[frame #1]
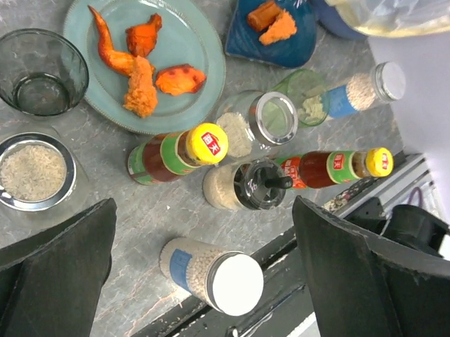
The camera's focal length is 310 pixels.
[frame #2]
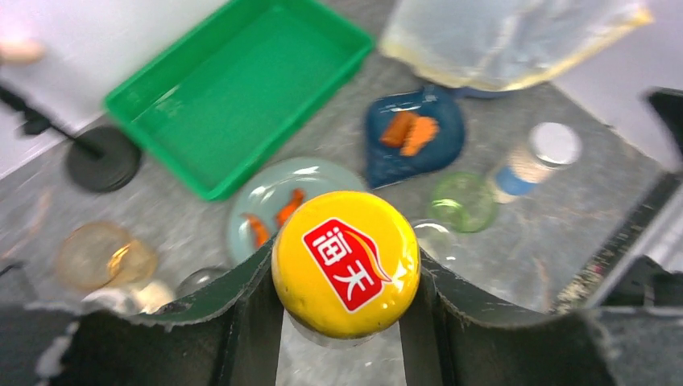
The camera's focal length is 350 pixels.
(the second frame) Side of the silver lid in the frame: right.
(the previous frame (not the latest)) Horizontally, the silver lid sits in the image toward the left.
